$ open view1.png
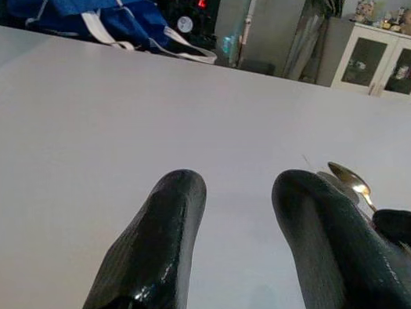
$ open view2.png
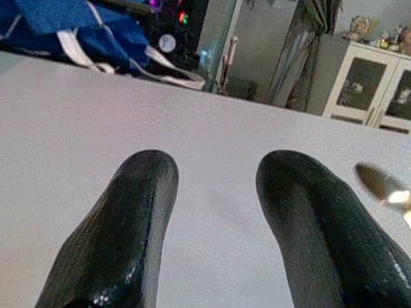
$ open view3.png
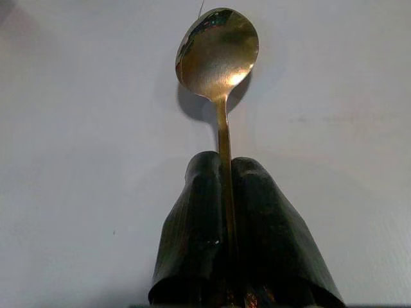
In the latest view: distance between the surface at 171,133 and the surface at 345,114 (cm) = 8.0
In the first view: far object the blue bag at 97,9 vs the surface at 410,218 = blue bag at 97,9
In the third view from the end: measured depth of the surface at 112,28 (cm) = 75.8
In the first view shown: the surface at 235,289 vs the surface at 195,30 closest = surface at 235,289
